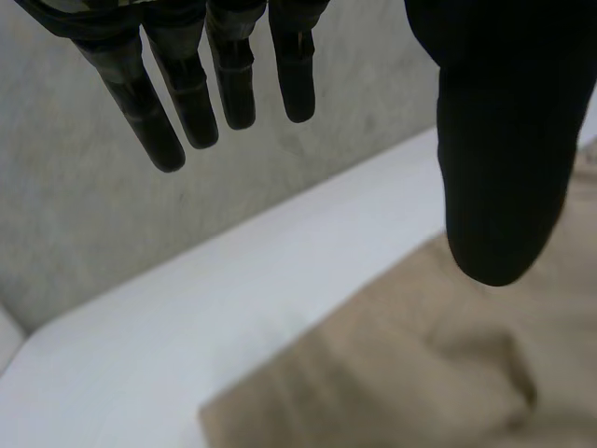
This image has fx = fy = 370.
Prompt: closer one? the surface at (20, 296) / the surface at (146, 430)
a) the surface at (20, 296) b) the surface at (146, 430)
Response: b) the surface at (146, 430)

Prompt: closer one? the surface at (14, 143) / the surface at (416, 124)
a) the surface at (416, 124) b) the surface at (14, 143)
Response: b) the surface at (14, 143)

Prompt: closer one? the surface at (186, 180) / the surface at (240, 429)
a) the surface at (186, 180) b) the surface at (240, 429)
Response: b) the surface at (240, 429)

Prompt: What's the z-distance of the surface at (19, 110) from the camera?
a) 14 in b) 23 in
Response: b) 23 in

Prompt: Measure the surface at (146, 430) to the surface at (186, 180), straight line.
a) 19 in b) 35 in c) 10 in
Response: a) 19 in

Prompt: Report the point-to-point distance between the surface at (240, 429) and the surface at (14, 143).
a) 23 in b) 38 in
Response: a) 23 in

